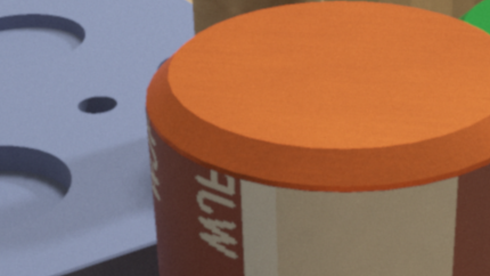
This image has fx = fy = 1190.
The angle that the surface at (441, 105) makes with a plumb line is 90 degrees.
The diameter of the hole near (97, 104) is 1.1 cm.
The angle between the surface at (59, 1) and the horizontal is 0 degrees.
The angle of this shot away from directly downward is 62 degrees.
